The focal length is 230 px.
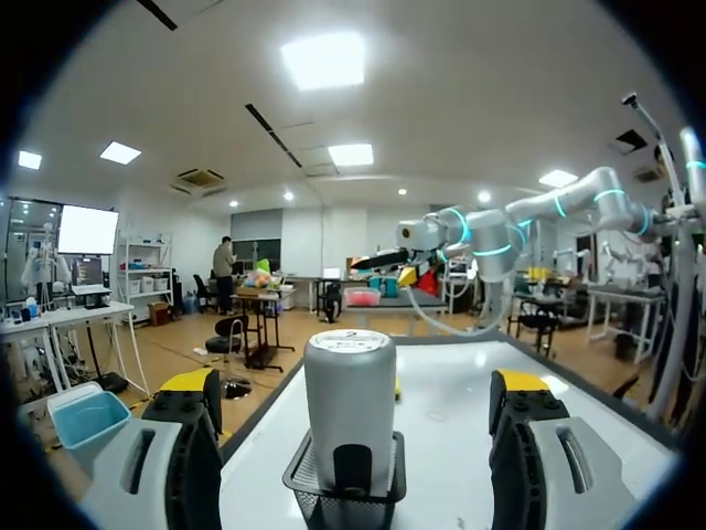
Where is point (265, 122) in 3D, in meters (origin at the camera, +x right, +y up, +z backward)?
(-1.028, 1.669, -2.036)

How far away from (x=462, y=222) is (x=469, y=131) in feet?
8.28

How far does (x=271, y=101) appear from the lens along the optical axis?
66.64 inches

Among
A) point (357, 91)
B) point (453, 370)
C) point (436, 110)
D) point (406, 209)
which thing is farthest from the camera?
point (406, 209)

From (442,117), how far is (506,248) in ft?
7.65

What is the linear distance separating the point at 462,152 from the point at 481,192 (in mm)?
1659

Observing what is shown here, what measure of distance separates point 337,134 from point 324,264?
9.736 ft

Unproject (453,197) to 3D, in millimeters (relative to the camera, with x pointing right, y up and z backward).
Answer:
(2016, 1606, -4464)

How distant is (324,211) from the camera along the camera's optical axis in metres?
4.99

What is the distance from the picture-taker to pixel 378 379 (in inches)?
3.96

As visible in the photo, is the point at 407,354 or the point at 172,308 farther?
the point at 172,308

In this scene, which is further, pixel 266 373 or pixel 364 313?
pixel 266 373

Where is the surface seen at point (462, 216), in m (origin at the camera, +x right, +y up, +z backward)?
(0.270, 0.145, -0.550)

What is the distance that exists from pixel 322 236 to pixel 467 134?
3566 mm

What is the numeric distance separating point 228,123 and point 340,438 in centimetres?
287.7

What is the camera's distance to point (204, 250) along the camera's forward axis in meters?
4.59

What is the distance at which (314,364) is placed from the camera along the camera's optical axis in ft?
0.33

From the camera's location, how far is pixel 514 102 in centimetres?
144.4

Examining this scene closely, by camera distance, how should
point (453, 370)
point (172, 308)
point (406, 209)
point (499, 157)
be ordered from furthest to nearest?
point (406, 209)
point (172, 308)
point (499, 157)
point (453, 370)

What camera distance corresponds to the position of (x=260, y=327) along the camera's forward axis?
2.12m

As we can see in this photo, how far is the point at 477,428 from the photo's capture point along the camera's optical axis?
256 millimetres

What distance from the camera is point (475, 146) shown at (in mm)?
2508

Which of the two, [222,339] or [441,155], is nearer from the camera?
[222,339]
